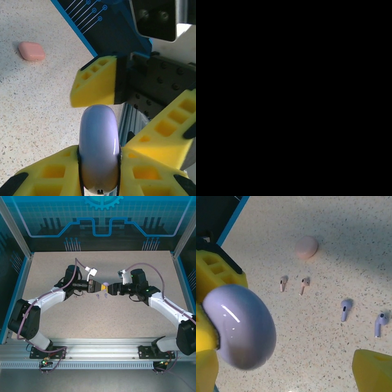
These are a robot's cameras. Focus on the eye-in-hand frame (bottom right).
Q: What lateral offset separates the purple case @ column 241, row 326 from the gripper's fingertips, in cm?
A: left by 2.0
Q: In the wrist camera, up or down from the end effector centerline, how far is the purple case @ column 241, row 326, in cm?
A: up by 1.9
